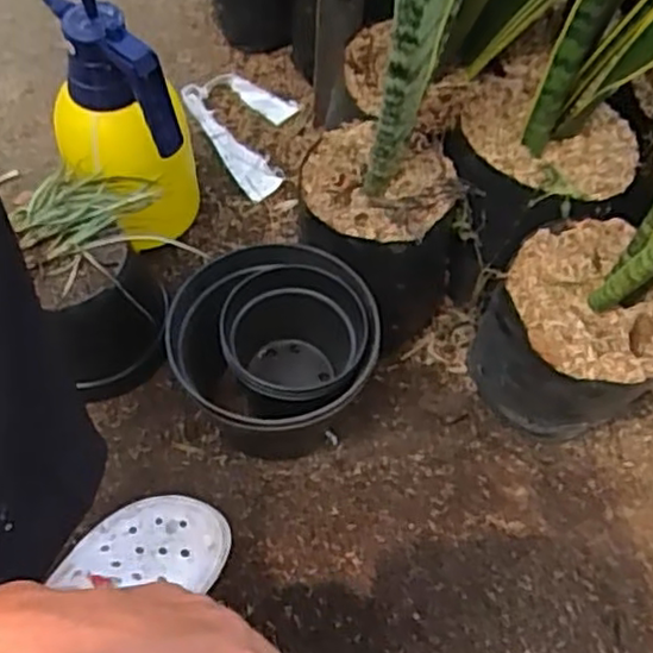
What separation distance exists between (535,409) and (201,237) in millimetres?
417

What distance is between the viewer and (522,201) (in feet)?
2.269

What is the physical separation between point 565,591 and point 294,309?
1.076 feet

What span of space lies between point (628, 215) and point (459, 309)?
0.638 feet

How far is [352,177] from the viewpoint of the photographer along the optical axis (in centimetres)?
71.9

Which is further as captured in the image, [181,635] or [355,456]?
[355,456]

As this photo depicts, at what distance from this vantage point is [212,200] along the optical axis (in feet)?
3.003

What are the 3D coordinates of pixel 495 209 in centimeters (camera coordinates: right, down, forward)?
(14.9, -10.3, 70.8)

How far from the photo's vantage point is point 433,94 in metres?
0.767

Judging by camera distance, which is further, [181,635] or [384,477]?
[384,477]

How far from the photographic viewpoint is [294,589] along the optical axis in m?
0.644

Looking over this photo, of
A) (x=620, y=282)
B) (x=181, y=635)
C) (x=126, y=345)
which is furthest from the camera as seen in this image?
(x=126, y=345)

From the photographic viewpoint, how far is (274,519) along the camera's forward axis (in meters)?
0.698

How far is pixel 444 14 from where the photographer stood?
0.552 meters

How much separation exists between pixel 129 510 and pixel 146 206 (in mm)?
291

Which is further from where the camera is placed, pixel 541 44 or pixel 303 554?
pixel 541 44

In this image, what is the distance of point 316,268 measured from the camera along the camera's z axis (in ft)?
2.259

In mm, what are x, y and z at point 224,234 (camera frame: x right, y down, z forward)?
(-118, -105, 892)

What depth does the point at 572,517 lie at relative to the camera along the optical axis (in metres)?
0.708

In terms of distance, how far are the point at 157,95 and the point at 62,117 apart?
0.110 m

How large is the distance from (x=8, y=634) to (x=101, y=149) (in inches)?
20.67

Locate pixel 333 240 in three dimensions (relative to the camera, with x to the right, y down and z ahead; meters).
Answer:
(0.005, -0.074, 0.680)

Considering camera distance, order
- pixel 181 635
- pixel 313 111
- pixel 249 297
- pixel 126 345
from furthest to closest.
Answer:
pixel 313 111 > pixel 126 345 > pixel 249 297 > pixel 181 635
